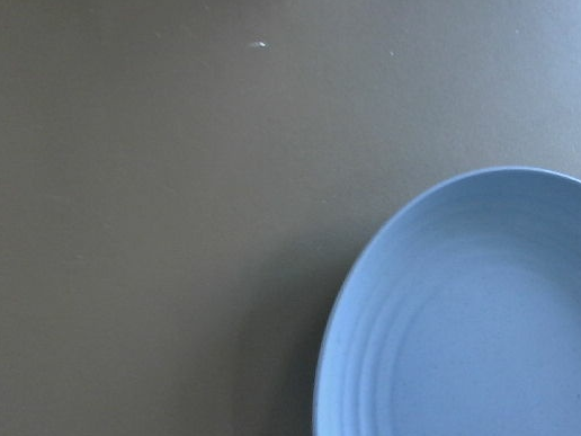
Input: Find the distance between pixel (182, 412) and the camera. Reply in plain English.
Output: The distance from the camera to pixel (182, 412) is 0.215 m.
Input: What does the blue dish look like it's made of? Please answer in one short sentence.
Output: It looks like it is made of plastic or a similar matte material.
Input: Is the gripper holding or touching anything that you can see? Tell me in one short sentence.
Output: No gripper is visible in the photo, and nothing is seen being held.
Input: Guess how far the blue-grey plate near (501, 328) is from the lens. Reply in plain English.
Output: The distance from the camera to the blue-grey plate near (501, 328) is 0.257 m.
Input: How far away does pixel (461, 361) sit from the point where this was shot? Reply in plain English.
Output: From where the picture was taken, pixel (461, 361) is about 0.247 m away.
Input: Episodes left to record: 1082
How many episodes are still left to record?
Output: 1082 episodes
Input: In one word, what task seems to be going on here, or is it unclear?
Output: Unclear
